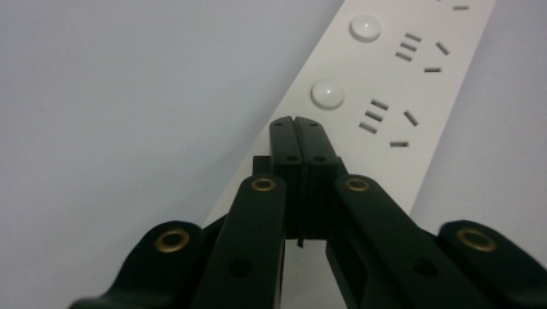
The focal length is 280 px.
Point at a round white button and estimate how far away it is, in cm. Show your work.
Position in the image: (328, 94)
Edge pixels: (310, 94), (345, 94)
Apparent size = 345 - 310 = 35 px
Actual size ≈ 1.5 cm
Distance from the camera = focal length × actual size / apparent size = 280 × 1.5 / 35 = 12.0 cm
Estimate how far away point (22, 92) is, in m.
0.168
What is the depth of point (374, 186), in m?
0.076
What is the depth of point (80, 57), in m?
0.177
